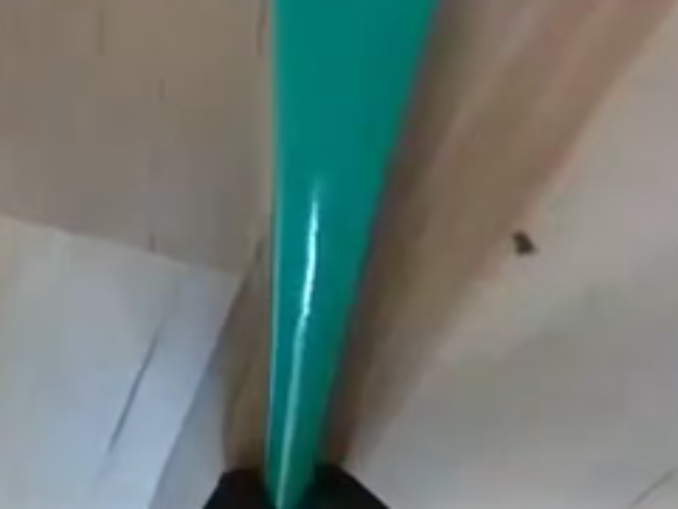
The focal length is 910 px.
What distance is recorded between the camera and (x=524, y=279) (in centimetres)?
8.6

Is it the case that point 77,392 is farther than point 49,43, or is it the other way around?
point 77,392

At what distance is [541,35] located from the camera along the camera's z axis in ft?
0.234

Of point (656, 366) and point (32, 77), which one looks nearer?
point (32, 77)

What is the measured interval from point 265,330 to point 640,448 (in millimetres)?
43

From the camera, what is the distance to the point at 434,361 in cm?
9.2

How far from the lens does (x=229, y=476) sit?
99 mm

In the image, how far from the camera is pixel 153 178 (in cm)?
7.7

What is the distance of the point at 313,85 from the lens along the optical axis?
72 millimetres

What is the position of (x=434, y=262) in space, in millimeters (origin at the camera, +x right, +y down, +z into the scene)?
(8, 1, 84)

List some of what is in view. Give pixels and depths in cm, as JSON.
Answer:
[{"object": "long glossy green handle", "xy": [336, 85], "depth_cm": 7.2}]

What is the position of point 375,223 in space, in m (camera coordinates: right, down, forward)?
(0.003, -0.003, 0.081)

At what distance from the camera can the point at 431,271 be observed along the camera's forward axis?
0.277ft

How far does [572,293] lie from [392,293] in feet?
0.053

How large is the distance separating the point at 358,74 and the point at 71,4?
2.2cm

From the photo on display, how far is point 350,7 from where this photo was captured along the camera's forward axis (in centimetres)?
6.9
